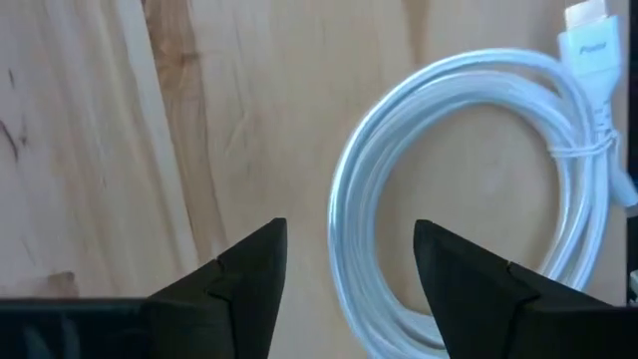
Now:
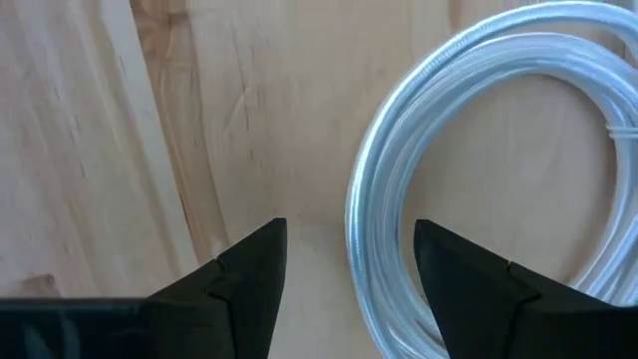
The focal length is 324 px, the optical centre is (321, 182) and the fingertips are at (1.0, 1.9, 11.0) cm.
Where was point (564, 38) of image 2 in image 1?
[503, 76]
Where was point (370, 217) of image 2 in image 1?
[347, 221]
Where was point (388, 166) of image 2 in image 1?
[363, 176]
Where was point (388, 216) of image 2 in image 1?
[363, 222]
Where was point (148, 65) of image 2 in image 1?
[163, 94]
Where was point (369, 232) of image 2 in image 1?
[346, 235]
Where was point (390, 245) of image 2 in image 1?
[365, 248]
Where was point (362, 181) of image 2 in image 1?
[338, 191]
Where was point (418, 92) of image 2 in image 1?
[384, 118]
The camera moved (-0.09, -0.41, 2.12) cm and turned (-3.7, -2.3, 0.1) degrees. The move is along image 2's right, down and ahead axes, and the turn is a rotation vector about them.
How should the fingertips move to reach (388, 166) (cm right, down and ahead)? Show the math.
In image 1: (363, 176)
Lens distortion: small
With the camera's turn undone = (363, 176) rotated by (3.7, 2.3, -0.1) degrees = (376, 155)
Shift in x = 376 - 388 = -12 px
Pixels from centre = 376 - 321 = 55 px
Depth = (focal length * move right - pixels from centre * move ahead) / shift = (324 * (-0.09) - 55 * 2.12) / (-12) = (-29.16 - 116.6) / (-12) = -145.76 / (-12) = 12.1 cm
Right of the camera = (x - centre x) * depth / focal length = (388 - 321) * 12.1 / 324 = 2.5 cm
Down from the camera = (y - centre y) * depth / focal length = (166 - 182) * 12.1 / 324 = -0.6 cm
Offset = (right, down, depth) - fingertips = (2.5, -0.6, 12.1) - (1.0, 1.9, 11.0) = (1.5, -2.5, 1.1) cm
Would the fingertips close on that exact spot? no
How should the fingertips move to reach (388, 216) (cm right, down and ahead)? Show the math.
In image 1: (363, 222)
Lens distortion: small
With the camera's turn undone = (363, 222) rotated by (3.7, 2.3, -0.1) degrees = (376, 201)
Shift in y = 201 - 216 = -15 px
Pixels from centre = 201 - 182 = 19 px
Depth = (focal length * move down - pixels from centre * move ahead) / shift = (324 * (-0.41) - 19 * 2.12) / (-15) = (-132.84 - 40.28) / (-15) = -173.12 / (-15) = 11.5 cm
Right of the camera = (x - centre x) * depth / focal length = (388 - 321) * 11.5 / 324 = 2.4 cm
Down from the camera = (y - centre y) * depth / focal length = (216 - 182) * 11.5 / 324 = 1.2 cm
Offset = (right, down, depth) - fingertips = (2.4, 1.2, 11.5) - (1.0, 1.9, 11.0) = (1.4, -0.7, 0.5) cm
Would the fingertips close on that exact spot? maybe
